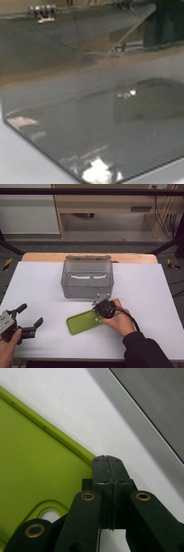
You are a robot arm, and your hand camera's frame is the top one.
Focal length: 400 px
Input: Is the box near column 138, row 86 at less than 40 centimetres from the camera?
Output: yes
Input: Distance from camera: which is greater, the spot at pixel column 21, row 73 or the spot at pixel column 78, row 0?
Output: the spot at pixel column 78, row 0
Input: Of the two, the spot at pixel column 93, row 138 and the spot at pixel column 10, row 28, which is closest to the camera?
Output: the spot at pixel column 93, row 138
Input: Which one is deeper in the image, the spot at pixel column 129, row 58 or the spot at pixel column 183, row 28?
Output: the spot at pixel column 183, row 28
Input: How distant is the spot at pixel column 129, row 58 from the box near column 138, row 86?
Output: approximately 2.2 centimetres
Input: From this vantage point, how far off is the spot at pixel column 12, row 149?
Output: approximately 34.0 centimetres
